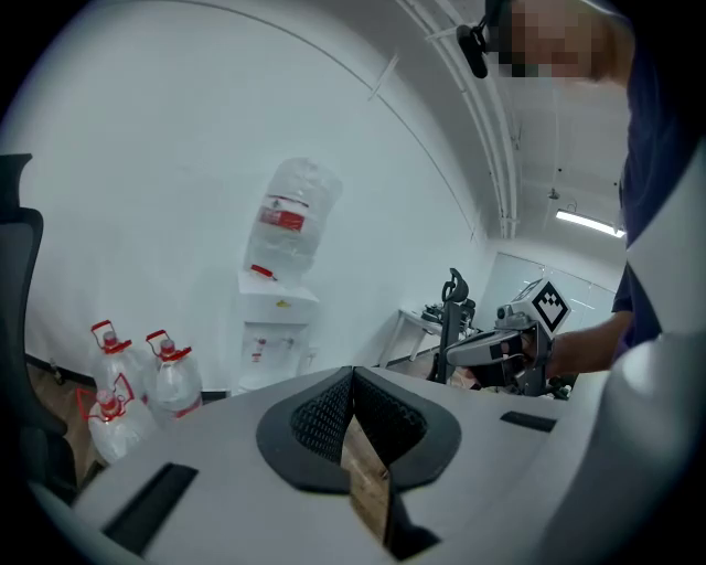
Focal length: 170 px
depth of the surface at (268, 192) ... 486mm
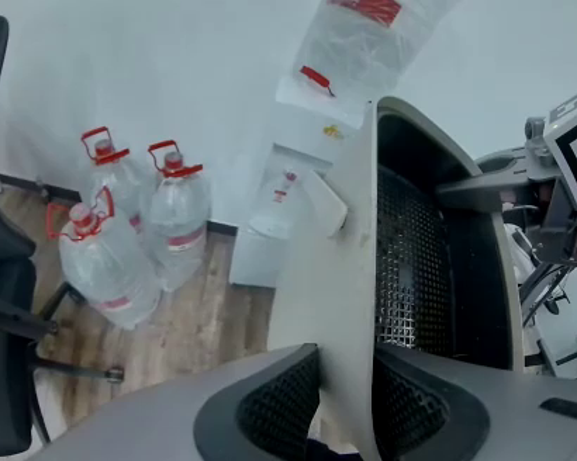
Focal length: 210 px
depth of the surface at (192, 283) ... 940mm
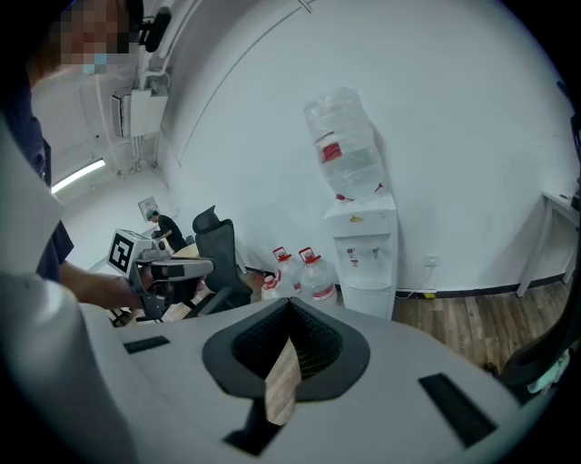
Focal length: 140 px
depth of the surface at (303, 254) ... 1035mm
